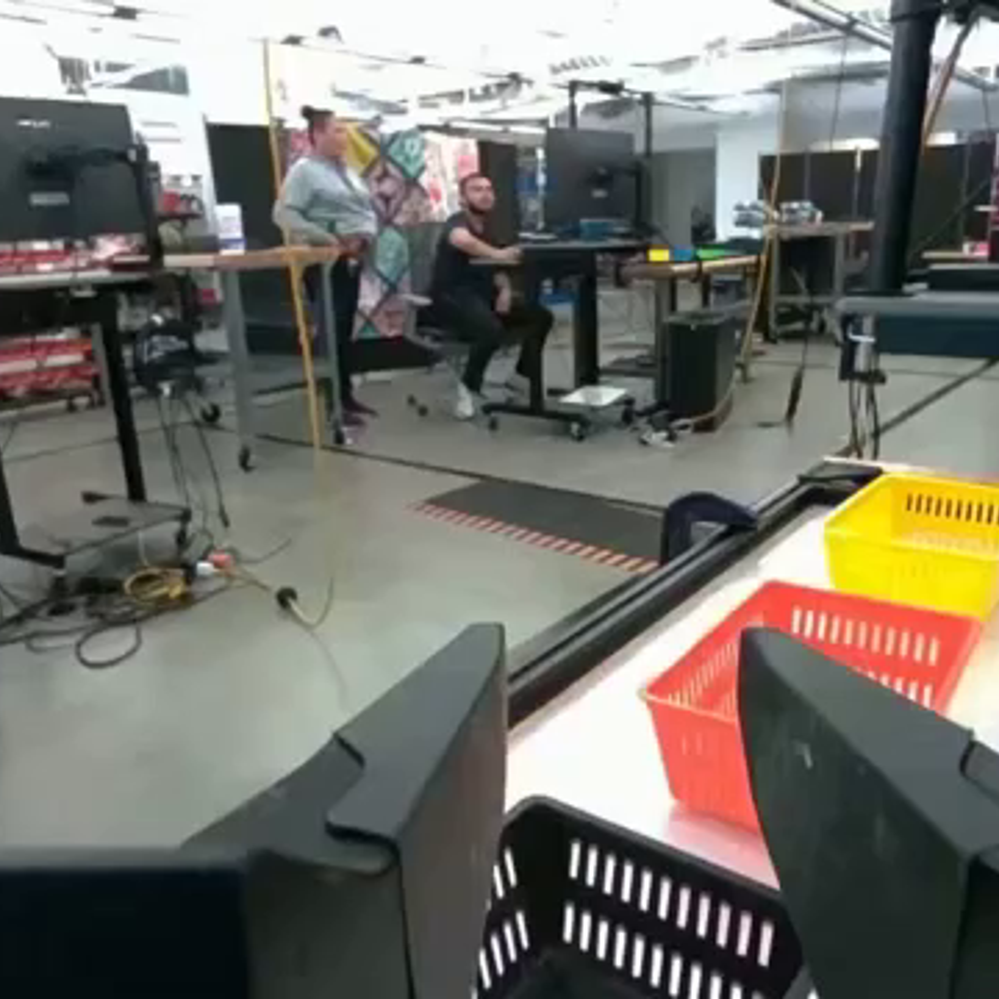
(1) Looking at the gripper, is the orange basket at (903, 642) off to its left or its right?
Solution: right
(2) how far forward along the gripper's pointing direction is the orange basket at (903, 642) relative to the finger tips
Solution: Roughly 30.6 cm.
